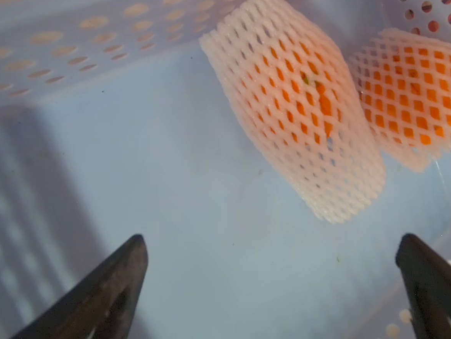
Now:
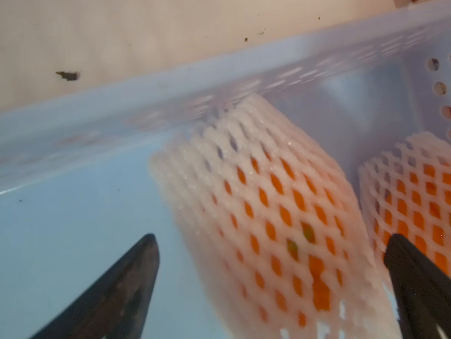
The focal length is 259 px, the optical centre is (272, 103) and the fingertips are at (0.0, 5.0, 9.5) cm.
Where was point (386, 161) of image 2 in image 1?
[364, 51]
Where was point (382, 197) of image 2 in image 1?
[362, 75]
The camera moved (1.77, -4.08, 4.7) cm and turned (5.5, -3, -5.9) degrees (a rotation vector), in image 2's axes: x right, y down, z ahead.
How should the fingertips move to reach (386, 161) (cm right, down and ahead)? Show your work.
In image 1: (364, 51)
Lens distortion: small, but non-square pixels can throw off triangulation
Estimated depth ≈ 15.2 cm
Right of the camera ≈ 6.7 cm
Down from the camera ≈ 3.2 cm
Offset = (right, down, depth) - fingertips = (6.7, 3.2, 15.2) - (0.0, 5.0, 9.5) = (6.7, -1.8, 5.7) cm
Between the fingers? no
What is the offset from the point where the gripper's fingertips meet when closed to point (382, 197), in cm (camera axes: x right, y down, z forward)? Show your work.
In image 1: (362, 75)
Lens distortion: small, but non-square pixels can throw off triangulation
Estimated depth ≈ 13.8 cm
Right of the camera ≈ 5.8 cm
Down from the camera ≈ 4.7 cm
Offset = (right, down, depth) - fingertips = (5.8, 4.7, 13.8) - (0.0, 5.0, 9.5) = (5.8, -0.3, 4.3) cm
Between the fingers? no
